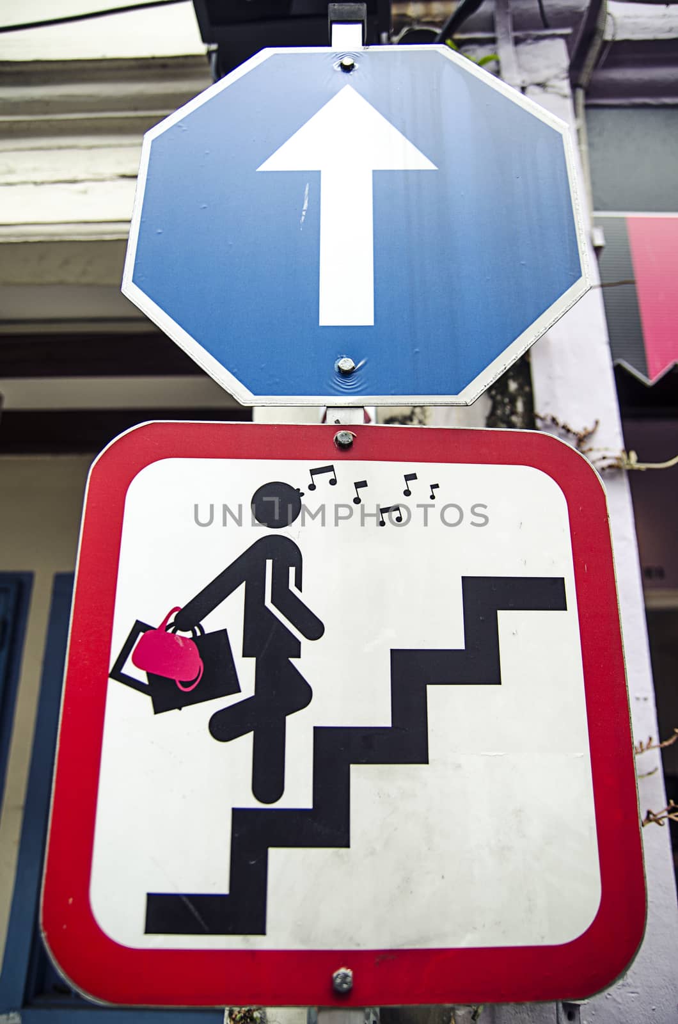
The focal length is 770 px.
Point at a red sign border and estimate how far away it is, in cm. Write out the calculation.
Position in the image: (316, 967)
Edge pixels: (54, 811), (623, 701)
Apparent span = √((623 − 54)² + (811 − 701)²) = 580 px
True span ≈ 55.3 cm
Depth = focal length × true span ÷ apparent span = 770 × 55.3 ÷ 580 = 73.4 cm
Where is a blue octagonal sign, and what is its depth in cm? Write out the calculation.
Position in the image: (357, 226)
Edge pixels: (131, 235), (577, 218)
Apparent span = √((577 − 131)² + (235 − 218)²) = 446 px
True span ≈ 53.2 cm
Depth = focal length × true span ÷ apparent span = 770 × 53.2 ÷ 446 = 91.8 cm
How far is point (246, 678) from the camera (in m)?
0.768
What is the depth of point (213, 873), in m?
0.721
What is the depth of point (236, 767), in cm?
74.5
